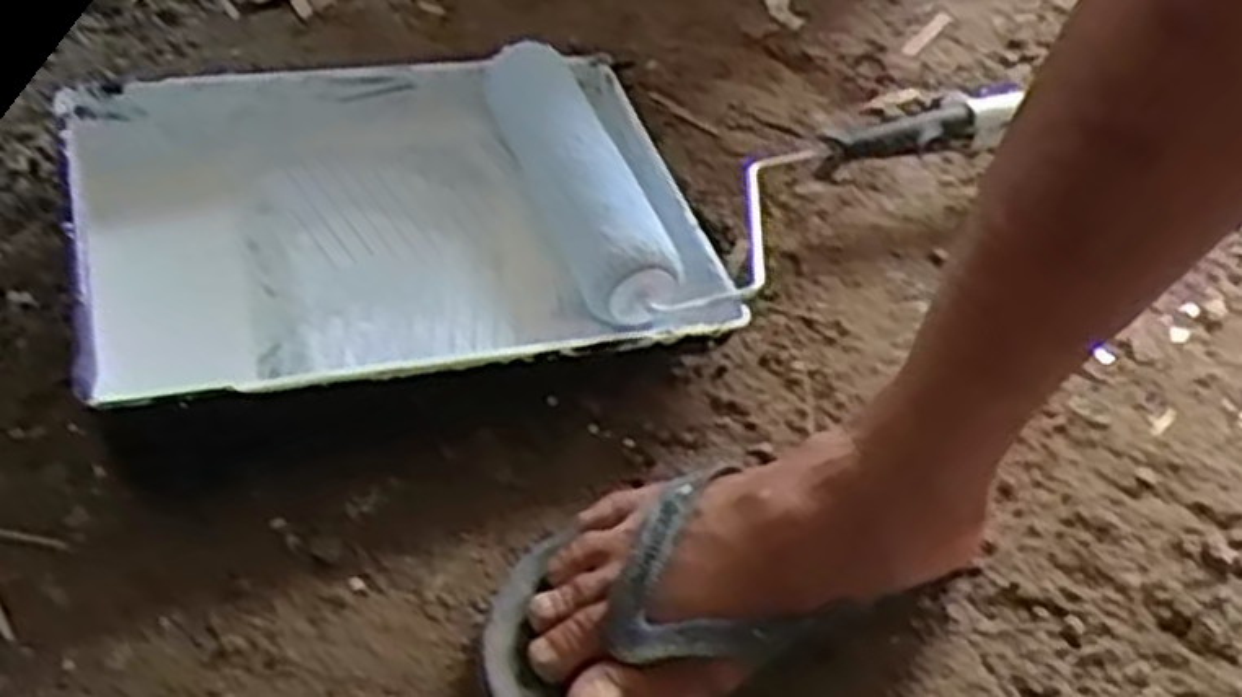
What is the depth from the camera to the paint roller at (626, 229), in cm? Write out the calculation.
Opposite edges: (484, 71), (1007, 122)
Physical size across the line of sight ≈ 33.8 cm
Apparent size = sqrt((1007 - 484)^2 + (122 - 71)^2) = 525 px
Focal length ≈ 1310 px
Depth = focal length * physical size / apparent size = 1310 * 33.8 / 525 = 84.3 cm
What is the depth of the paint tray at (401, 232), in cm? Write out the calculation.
Opposite edges: (73, 371), (751, 310)
Physical size across the line of sight ≈ 41.0 cm
Apparent size = sqrt((751 - 73)^2 + (371 - 310)^2) = 681 px
Depth = focal length * physical size / apparent size = 1310 * 41.0 / 681 = 78.9 cm
